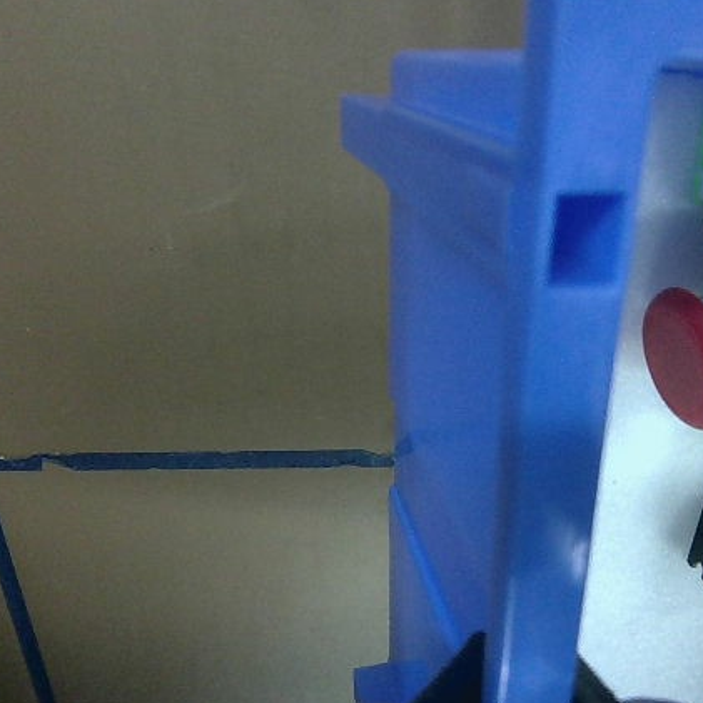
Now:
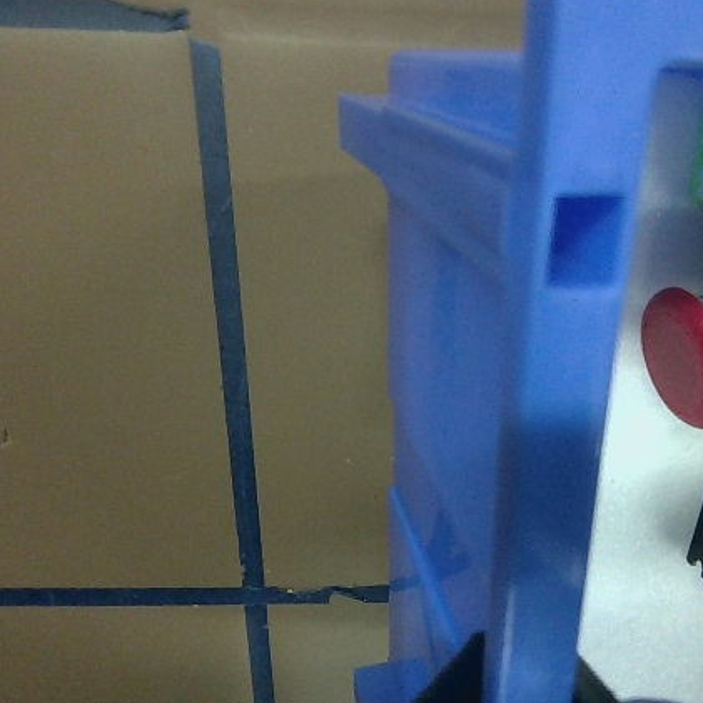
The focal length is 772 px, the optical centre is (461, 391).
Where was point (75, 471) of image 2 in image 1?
out of view
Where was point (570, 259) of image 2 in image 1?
moved
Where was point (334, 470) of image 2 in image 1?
[17, 333]
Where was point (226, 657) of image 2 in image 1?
out of view
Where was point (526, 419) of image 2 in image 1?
moved
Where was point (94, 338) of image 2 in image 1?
out of view
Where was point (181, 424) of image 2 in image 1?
out of view
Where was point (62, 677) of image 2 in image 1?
out of view
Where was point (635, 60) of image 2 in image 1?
moved
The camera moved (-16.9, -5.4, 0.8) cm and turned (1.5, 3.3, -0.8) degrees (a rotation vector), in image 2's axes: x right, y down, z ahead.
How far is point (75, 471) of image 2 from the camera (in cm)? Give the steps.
Match in image 1: out of view, so can't triangulate
Depth ≈ 32.7 cm
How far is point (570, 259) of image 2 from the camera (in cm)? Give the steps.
Match in image 1: it moved, so can't triangulate
Depth ≈ 8.6 cm
